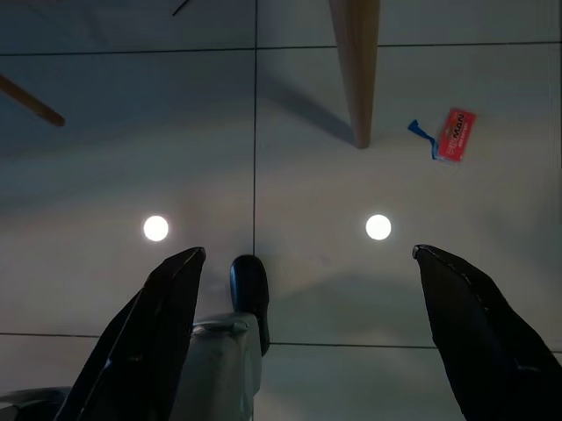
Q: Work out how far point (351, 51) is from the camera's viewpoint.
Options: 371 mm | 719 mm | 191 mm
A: 371 mm
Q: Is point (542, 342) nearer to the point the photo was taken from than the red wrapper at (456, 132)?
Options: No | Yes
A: Yes
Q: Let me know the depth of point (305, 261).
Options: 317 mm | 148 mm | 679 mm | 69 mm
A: 679 mm
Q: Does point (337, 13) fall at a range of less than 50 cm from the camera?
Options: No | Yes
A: Yes
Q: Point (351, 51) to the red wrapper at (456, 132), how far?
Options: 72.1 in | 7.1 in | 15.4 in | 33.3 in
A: 15.4 in
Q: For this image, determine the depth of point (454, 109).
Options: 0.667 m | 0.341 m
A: 0.667 m
